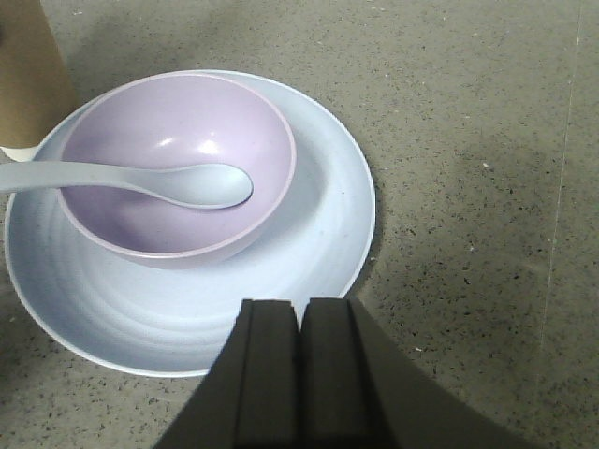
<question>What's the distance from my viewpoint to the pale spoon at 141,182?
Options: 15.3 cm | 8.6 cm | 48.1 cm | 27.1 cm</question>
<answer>27.1 cm</answer>
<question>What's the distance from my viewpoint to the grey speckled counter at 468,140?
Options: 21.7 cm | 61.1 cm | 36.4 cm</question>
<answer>36.4 cm</answer>
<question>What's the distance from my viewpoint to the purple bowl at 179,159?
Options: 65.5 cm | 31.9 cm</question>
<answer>31.9 cm</answer>
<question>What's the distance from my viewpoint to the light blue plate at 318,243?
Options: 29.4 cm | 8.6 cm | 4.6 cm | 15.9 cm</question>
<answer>29.4 cm</answer>
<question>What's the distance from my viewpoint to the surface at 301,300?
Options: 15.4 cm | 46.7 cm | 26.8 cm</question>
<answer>26.8 cm</answer>
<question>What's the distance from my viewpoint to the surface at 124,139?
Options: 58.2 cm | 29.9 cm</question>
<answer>29.9 cm</answer>
